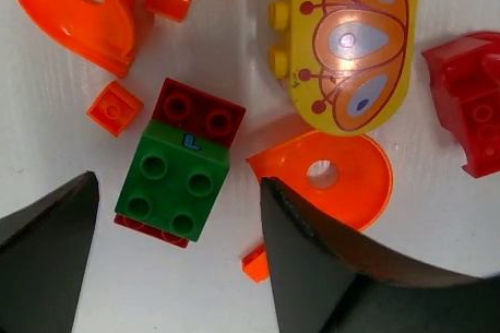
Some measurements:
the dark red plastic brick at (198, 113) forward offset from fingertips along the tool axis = 2.4 cm
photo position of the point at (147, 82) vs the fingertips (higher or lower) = Higher
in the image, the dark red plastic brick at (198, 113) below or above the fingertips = Above
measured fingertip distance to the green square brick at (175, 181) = 0.6 cm
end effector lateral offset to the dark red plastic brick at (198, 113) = Right by 0.7 cm
